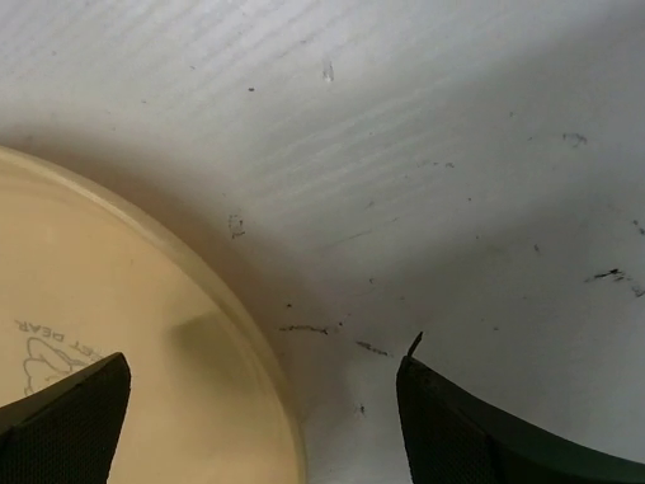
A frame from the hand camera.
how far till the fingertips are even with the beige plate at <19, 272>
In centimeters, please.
3.4 centimeters

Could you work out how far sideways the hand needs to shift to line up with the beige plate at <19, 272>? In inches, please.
left by 3.3 inches

